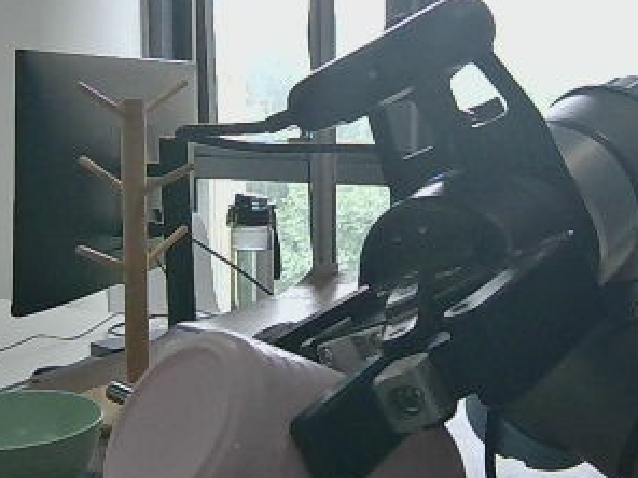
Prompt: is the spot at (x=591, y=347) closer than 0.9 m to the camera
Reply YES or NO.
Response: YES

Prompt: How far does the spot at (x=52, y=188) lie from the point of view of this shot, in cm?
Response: ~123.4 cm

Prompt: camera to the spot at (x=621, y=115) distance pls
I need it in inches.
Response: ~18.8 in

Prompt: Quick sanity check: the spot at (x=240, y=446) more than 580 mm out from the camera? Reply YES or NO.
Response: NO

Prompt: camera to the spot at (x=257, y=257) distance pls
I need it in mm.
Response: ~1582 mm

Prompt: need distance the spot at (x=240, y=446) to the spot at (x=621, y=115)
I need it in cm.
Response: ~28.4 cm

